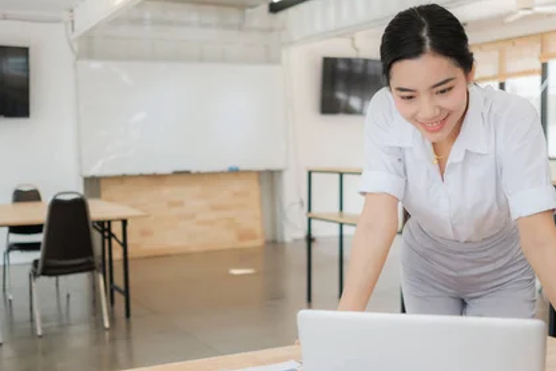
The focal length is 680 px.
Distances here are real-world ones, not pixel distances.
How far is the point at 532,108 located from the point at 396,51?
0.38 meters

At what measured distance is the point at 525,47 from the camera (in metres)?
8.34

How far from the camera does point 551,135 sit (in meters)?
8.34

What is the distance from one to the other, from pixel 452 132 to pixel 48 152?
6.48 meters

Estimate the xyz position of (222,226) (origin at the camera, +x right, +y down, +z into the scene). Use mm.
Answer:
(-664, 490, 8163)

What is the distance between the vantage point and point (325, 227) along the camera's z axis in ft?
29.0

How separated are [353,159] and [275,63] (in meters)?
1.64

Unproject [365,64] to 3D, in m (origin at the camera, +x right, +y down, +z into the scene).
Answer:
(1.13, -1.56, 8.85)

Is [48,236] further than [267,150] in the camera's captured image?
No

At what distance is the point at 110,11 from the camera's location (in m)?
5.96

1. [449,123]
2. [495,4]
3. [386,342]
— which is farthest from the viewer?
[495,4]

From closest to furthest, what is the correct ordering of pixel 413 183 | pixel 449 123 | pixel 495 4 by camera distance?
pixel 449 123, pixel 413 183, pixel 495 4

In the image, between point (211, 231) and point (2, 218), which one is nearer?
point (2, 218)

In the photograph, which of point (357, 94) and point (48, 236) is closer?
point (48, 236)

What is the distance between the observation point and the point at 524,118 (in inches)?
55.5

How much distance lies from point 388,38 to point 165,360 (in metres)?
2.90

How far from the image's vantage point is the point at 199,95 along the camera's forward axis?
781cm

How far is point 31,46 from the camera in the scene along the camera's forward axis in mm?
7235

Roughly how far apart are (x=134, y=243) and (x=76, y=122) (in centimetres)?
146

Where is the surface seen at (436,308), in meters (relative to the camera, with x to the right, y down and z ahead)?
(0.40, 0.32, 1.72)

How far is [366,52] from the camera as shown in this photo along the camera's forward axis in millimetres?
9107

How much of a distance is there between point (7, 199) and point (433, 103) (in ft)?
21.9

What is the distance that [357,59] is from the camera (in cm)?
880
